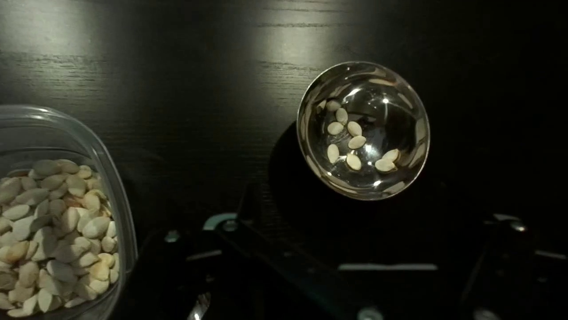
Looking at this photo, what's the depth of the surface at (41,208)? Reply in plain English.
From where the picture was taken, the surface at (41,208) is about 25.0 cm away.
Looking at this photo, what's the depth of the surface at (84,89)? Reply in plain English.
From where the picture was taken, the surface at (84,89) is about 29.6 cm away.
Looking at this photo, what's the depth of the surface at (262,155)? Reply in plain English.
From where the picture was taken, the surface at (262,155) is about 31.9 cm away.
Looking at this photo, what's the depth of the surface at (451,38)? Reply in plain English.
From where the picture was taken, the surface at (451,38) is about 37.8 cm away.
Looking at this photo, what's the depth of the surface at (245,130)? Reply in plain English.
From where the picture was taken, the surface at (245,130) is about 31.9 cm away.
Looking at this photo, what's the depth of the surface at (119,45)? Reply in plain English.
From where the picture was taken, the surface at (119,45) is about 30.7 cm away.
